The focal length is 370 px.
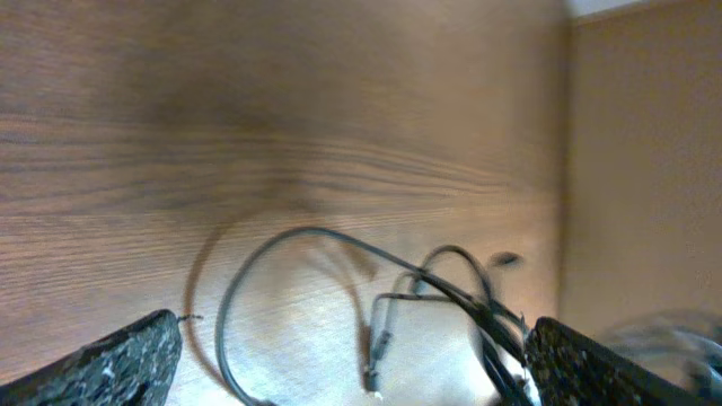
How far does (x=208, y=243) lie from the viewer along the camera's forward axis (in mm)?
186

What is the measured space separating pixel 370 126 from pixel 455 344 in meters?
0.280

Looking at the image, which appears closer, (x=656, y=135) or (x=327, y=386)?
(x=327, y=386)

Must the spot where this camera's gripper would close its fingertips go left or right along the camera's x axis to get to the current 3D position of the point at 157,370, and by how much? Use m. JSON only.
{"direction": "left", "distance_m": 0.046}

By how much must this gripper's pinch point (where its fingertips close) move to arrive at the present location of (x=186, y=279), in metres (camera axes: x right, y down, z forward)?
(-0.085, 0.003, 0.083)

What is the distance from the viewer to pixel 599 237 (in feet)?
2.798

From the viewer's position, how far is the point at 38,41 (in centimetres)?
13.3

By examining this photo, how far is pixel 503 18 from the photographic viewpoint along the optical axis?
507 millimetres

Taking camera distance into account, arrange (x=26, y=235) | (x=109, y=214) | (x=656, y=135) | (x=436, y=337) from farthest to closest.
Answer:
(x=656, y=135), (x=436, y=337), (x=109, y=214), (x=26, y=235)

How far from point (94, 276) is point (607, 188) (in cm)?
97.8

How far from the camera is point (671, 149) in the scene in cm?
77.7

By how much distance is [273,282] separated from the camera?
0.718 feet

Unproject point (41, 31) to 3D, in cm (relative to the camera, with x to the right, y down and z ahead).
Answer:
(-11.8, -6.4, 13.3)

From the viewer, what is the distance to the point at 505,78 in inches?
20.43

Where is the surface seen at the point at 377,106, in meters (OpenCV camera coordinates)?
(0.012, -0.077, 0.290)

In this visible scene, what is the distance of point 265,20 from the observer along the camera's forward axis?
20.7 cm

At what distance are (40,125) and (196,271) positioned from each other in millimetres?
87

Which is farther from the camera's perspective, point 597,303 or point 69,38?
point 597,303

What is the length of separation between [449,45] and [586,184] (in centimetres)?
67.5

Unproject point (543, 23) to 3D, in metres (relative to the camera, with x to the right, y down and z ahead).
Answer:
(0.337, -0.336, 0.674)

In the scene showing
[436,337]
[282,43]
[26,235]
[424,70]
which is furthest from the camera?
[436,337]

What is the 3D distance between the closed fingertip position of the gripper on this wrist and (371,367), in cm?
22.6

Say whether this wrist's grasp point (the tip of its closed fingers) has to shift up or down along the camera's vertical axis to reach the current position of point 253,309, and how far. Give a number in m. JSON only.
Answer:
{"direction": "down", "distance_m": 0.027}

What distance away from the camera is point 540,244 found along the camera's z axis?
0.705 metres

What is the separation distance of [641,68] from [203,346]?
102.0 centimetres

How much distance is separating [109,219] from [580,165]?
97.2 cm
